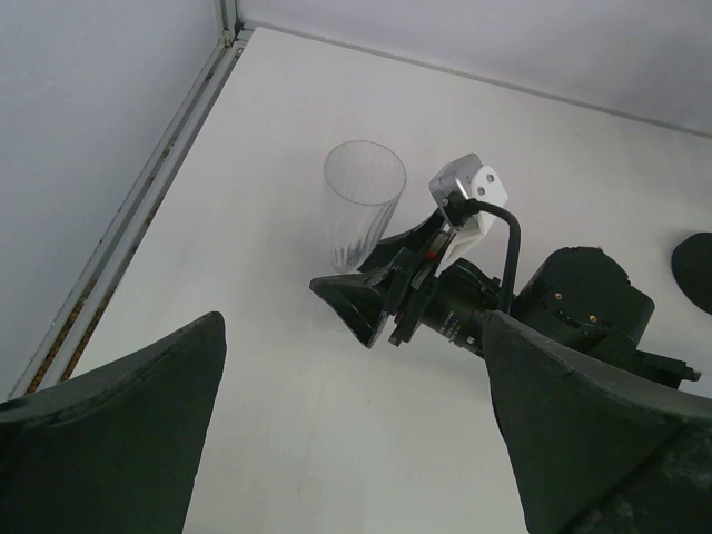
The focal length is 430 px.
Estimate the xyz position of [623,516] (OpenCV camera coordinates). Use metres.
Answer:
(0.046, 0.043, 0.075)

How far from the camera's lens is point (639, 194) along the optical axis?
0.60 m

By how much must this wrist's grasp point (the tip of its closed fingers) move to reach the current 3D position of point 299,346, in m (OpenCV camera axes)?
(-0.057, 0.059, 0.279)

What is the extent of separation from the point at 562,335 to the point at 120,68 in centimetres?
49.7

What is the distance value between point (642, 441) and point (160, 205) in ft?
1.70

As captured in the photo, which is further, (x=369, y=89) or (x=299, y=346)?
(x=369, y=89)

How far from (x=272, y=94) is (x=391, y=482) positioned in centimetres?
50.6

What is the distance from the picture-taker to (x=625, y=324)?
0.834ft

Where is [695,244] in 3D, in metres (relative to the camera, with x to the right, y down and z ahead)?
(0.431, -0.030, 0.548)

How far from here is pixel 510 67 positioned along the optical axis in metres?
0.69

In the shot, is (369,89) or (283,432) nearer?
(283,432)

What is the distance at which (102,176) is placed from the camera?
0.47 metres

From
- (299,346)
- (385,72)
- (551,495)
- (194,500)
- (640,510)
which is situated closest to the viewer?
(640,510)

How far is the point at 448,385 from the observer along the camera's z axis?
0.43m

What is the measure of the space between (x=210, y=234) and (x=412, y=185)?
0.25 m

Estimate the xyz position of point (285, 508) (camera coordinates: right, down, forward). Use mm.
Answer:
(-62, 201, 359)

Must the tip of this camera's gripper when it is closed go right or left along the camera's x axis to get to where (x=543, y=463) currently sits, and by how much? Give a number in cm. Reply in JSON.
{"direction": "right", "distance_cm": 4.6}

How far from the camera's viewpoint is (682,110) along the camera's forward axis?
69.7cm

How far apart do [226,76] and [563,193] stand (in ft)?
1.65

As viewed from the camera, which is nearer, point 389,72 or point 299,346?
point 299,346

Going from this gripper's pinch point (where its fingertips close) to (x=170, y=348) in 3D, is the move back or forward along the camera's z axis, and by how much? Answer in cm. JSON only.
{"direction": "back", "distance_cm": 4.1}

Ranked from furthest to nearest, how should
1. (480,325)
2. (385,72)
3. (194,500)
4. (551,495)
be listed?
1. (385,72)
2. (194,500)
3. (480,325)
4. (551,495)

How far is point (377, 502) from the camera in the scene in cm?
37.0

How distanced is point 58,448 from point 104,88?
0.48 metres

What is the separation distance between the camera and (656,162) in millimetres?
643

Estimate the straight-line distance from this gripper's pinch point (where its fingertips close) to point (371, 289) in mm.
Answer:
197

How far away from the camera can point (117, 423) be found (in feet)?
0.27
